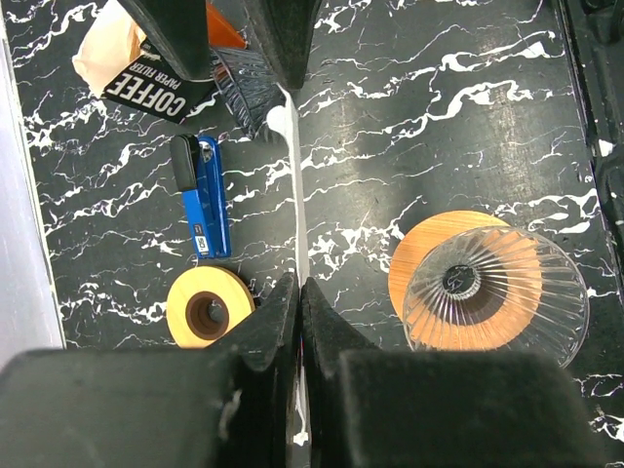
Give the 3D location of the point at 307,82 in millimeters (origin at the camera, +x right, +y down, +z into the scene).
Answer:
(3, -178, 440)

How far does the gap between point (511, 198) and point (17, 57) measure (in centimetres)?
71.6

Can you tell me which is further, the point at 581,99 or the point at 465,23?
the point at 465,23

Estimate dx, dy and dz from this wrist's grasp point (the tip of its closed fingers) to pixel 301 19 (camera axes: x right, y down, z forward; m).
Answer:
(0.001, -0.100, -0.007)

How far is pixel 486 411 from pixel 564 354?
0.738ft

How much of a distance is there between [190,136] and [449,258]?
0.321 m

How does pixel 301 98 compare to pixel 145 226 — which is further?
pixel 145 226

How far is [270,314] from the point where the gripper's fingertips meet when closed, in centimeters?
4.9

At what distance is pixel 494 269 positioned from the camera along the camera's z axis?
0.254 m

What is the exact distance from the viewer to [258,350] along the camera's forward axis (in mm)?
78

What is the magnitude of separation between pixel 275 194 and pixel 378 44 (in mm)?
202

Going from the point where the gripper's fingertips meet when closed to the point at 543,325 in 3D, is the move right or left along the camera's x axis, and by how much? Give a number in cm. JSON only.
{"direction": "right", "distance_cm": 14.9}

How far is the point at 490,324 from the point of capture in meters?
0.258

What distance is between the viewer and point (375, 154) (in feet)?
1.378

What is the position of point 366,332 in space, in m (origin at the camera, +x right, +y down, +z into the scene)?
(0.069, 0.109, 0.431)

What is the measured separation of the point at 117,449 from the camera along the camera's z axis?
0.094 feet

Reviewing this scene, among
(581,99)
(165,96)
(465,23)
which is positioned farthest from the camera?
(165,96)

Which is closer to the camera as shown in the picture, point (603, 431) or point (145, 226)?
point (603, 431)

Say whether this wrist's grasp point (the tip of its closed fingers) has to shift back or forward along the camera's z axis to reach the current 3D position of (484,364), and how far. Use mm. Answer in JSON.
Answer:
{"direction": "back", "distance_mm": 116}

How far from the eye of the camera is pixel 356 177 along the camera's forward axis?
428 mm

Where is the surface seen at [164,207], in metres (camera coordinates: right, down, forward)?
(-0.187, -0.039, 0.507)

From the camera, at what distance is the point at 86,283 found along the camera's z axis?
1.816 ft

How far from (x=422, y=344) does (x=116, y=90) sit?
14.47 inches

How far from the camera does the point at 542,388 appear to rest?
0.103 ft

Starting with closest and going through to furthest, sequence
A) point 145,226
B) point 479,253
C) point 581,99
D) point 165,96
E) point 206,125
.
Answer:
point 479,253 → point 581,99 → point 165,96 → point 206,125 → point 145,226

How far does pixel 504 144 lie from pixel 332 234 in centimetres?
19.9

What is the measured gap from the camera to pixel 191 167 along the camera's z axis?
1.412 ft
